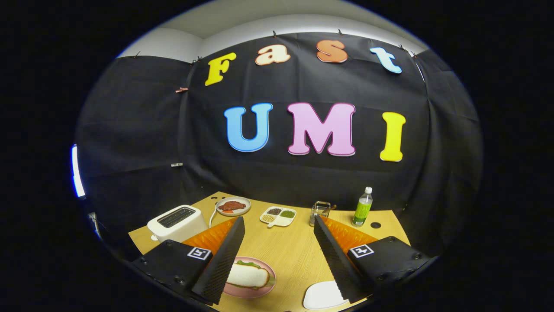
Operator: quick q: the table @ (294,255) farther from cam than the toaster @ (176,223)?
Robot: Yes
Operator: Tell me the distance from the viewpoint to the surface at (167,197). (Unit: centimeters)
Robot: Approximately 82.5cm
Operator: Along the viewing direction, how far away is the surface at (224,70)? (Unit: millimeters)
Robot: Approximately 768mm
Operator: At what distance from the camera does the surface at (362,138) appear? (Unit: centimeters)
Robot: Approximately 60.4cm
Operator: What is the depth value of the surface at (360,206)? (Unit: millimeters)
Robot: Approximately 491mm
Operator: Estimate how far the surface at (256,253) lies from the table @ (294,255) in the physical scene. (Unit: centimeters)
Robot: Approximately 13.1cm
